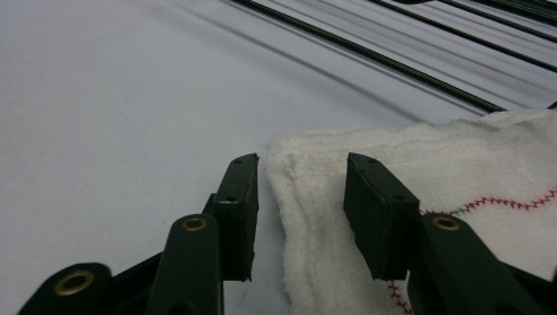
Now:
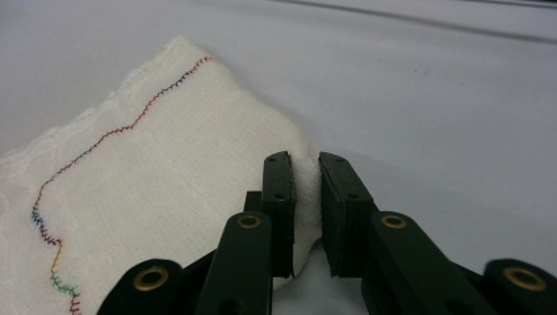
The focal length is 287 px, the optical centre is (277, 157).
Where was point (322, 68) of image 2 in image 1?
[275, 128]
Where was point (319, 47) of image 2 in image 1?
[277, 103]
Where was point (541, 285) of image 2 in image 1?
on the gripper
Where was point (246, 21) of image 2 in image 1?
[204, 51]
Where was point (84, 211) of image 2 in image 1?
out of view
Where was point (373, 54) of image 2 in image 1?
[329, 125]
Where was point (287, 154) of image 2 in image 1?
on the gripper
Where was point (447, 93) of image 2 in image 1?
hidden
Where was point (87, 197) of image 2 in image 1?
out of view
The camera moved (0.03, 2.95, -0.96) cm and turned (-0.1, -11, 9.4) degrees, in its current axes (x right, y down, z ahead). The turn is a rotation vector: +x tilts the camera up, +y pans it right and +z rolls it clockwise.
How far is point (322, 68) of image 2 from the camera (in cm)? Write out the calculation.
Match in image 1: (275, 128)
Lens distortion: small
With the camera's turn undone = (275, 128) rotated by (0.1, 11, -9.4) degrees = (326, 123)
Parallax in y = 123 - 68 = 55 px
Pixels from centre = 123 - 157 = -34 px
Depth = (focal length * move down - pixels from centre * move ahead) / parallax = (287 * 2.95 - (-34) * (-0.96)) / 55 = (846.65 - 32.64) / 55 = 814.01 / 55 = 14.8 cm
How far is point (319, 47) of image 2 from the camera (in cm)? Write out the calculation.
Match in image 1: (277, 103)
Lens distortion: small
With the camera's turn undone = (277, 103) rotated by (0.1, 11, -9.4) degrees = (323, 98)
Parallax in y = 98 - 47 = 51 px
Pixels from centre = 98 - 157 = -59 px
Depth = (focal length * move down - pixels from centre * move ahead) / parallax = (287 * 2.95 - (-59) * (-0.96)) / 51 = (846.65 - 56.64) / 51 = 790.01 / 51 = 15.5 cm
